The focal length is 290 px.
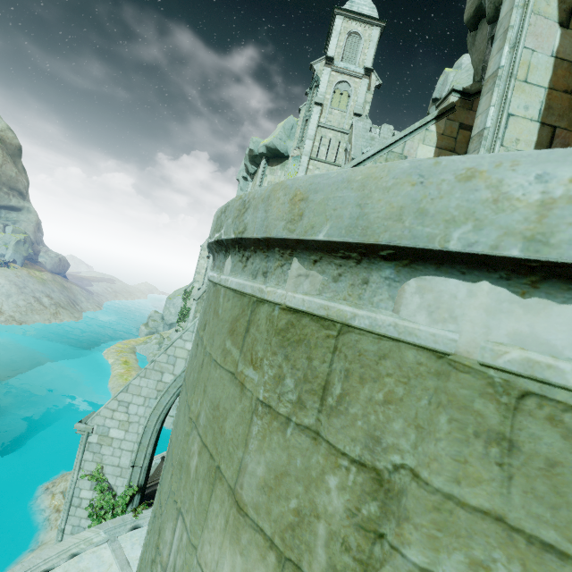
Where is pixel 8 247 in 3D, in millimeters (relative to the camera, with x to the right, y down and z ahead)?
(-41966, -5879, 43250)

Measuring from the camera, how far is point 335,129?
2936cm

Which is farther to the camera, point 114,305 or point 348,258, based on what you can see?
point 114,305

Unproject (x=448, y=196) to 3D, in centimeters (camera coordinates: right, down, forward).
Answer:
(42, -23, 74)

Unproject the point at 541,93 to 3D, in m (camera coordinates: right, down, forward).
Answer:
(5.02, -3.79, 5.63)

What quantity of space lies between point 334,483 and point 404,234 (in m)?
0.78

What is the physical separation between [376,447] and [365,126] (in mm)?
32784

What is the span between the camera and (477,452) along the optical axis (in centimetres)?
68

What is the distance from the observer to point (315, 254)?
3.44ft

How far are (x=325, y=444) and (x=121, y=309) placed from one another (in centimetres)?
7692

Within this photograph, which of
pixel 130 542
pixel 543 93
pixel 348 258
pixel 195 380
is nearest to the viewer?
pixel 348 258

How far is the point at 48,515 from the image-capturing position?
1300cm

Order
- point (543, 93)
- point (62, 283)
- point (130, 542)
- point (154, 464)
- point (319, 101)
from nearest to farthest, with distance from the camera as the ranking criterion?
point (543, 93) → point (130, 542) → point (154, 464) → point (319, 101) → point (62, 283)

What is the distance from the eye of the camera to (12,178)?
50312 mm

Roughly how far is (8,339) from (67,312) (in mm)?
10528

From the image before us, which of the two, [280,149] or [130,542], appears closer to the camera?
[130,542]

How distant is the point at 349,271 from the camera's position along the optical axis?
967 millimetres

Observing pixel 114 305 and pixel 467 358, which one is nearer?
pixel 467 358

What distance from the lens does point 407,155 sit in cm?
976

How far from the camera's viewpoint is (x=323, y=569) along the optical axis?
0.86 m

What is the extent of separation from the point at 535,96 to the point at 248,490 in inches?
321

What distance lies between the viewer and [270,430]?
107cm

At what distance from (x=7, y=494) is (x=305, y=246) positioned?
21407 millimetres
